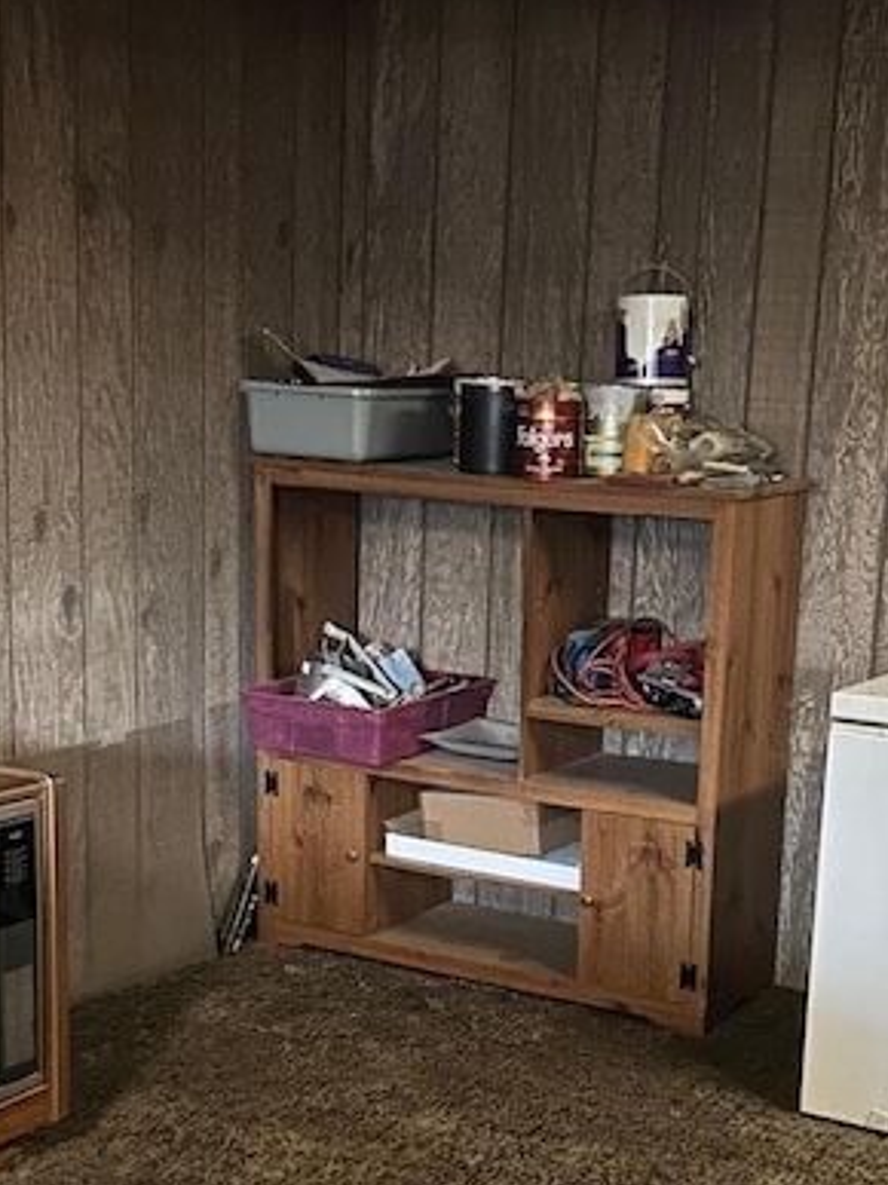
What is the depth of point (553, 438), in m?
3.78
